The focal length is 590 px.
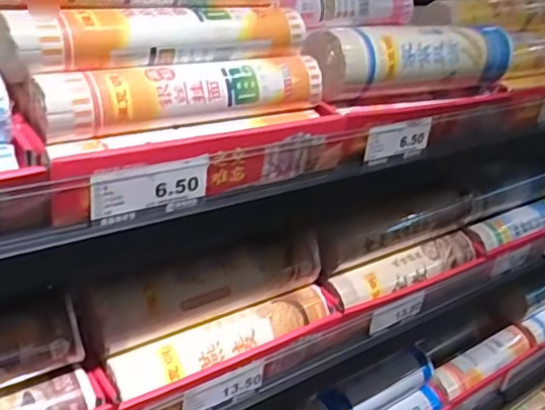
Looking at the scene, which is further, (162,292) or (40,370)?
(162,292)

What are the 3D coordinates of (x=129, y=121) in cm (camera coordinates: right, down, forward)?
(-10.2, -5.9, 41.7)

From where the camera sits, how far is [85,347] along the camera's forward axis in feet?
1.643

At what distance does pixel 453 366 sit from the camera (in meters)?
0.948

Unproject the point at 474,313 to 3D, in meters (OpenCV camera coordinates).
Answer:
(0.415, 0.223, 1.204)

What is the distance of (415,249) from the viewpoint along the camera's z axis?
0.724 metres

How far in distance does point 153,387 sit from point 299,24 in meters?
0.338

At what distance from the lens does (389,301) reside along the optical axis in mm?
684

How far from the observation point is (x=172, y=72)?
0.435 meters

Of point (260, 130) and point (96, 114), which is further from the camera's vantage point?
point (260, 130)

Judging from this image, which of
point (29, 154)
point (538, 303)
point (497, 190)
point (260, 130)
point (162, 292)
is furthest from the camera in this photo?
point (538, 303)

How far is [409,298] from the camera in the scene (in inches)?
27.84

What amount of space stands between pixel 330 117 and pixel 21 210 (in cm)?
26.2

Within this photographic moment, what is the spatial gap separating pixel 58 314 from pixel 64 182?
148 mm

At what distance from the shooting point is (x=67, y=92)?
1.275 feet

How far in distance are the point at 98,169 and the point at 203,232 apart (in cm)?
18.9

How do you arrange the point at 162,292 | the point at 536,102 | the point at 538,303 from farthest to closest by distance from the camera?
the point at 538,303, the point at 536,102, the point at 162,292

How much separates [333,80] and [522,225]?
17.99 inches

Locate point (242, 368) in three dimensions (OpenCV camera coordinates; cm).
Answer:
(-2.9, 15.7, 56.2)

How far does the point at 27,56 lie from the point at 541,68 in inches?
23.94

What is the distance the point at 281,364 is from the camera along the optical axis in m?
0.601

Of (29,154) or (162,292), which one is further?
(162,292)

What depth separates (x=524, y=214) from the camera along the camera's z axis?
33.42 inches
